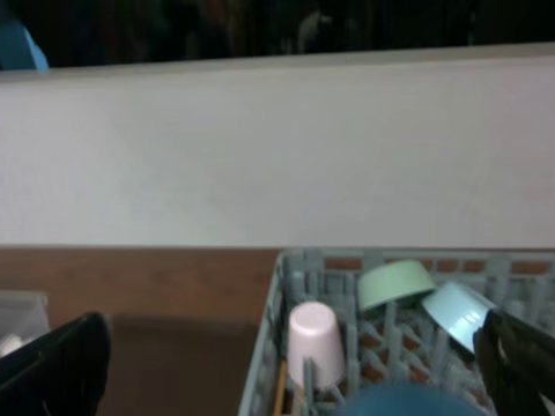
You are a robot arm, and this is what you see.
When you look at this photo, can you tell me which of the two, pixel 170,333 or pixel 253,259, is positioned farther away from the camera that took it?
Pixel 253,259
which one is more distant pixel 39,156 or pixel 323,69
Pixel 39,156
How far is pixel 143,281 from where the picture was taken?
~72.6 centimetres
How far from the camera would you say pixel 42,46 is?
~74.1 centimetres
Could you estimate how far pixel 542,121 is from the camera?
~63.1 centimetres
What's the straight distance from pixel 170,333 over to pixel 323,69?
~50.1 centimetres
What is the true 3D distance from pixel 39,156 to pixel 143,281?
~34.2 centimetres
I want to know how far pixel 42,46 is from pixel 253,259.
~59.2 centimetres
